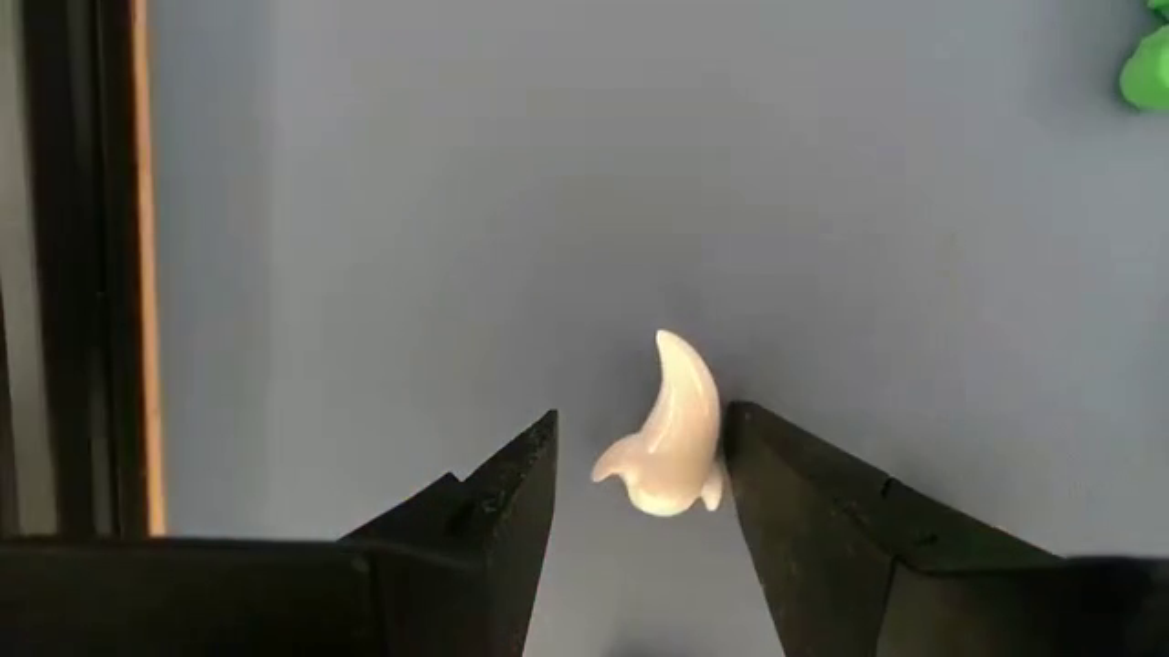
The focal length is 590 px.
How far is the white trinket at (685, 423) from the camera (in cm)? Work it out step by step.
True span ~ 2.7 cm
Endpoints: (644, 512), (710, 371)
Span in the image = sqrt((710 - 644)**2 + (512 - 371)**2) = 156 px
Depth = focal length * true span / span in the image = 590 * 2.7 / 156 = 10.2 cm
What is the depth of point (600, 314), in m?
0.105
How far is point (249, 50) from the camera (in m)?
0.103
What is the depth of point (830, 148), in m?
0.095
